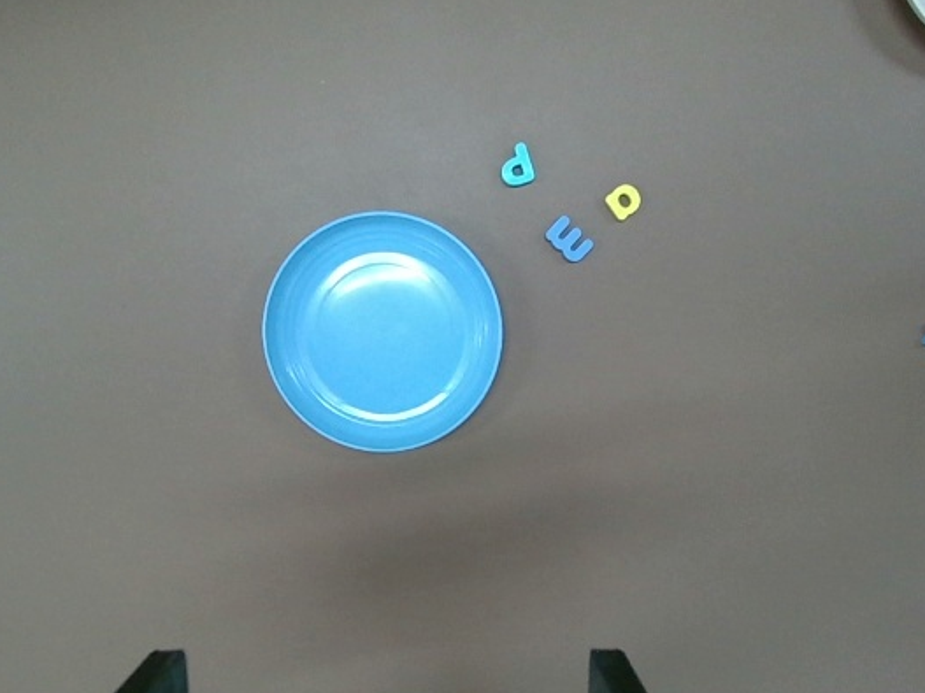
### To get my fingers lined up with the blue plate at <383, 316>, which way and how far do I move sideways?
3.3 centimeters to the left.

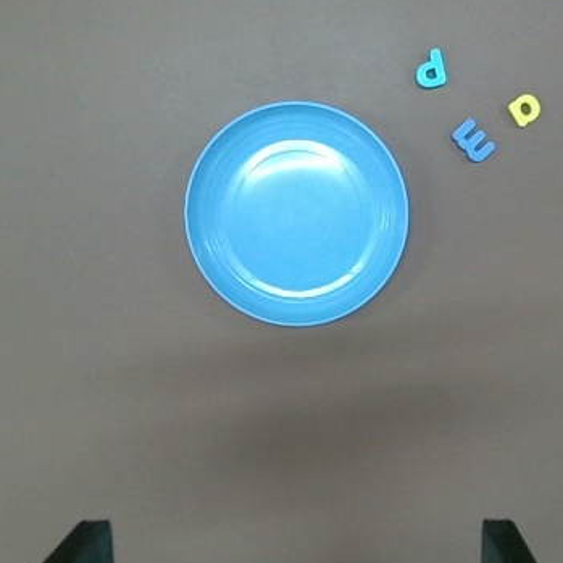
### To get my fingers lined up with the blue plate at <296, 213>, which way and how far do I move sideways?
3.0 centimeters to the left.

